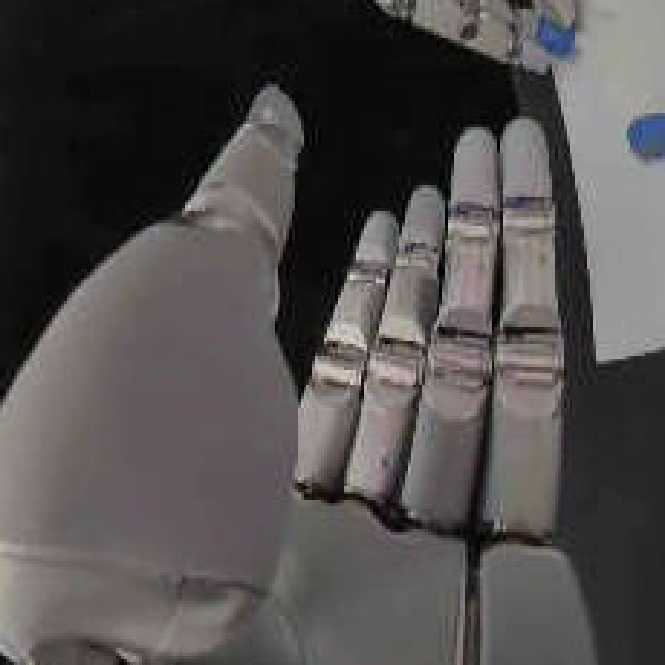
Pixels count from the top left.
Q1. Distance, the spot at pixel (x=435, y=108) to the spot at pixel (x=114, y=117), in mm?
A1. Around 662 mm.

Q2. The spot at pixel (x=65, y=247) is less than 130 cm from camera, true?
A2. yes

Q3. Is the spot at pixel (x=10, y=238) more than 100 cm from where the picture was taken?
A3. no

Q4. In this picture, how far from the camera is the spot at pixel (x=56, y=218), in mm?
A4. Roughly 660 mm.

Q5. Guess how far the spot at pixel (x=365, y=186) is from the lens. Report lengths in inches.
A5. 26.4 in.

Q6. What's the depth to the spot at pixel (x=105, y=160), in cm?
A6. Looks like 67.9 cm.

